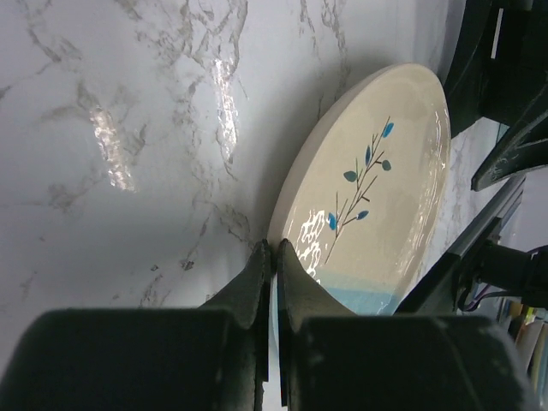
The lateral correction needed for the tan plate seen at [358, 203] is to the right.
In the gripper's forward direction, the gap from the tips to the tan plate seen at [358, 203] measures 0.06 meters.
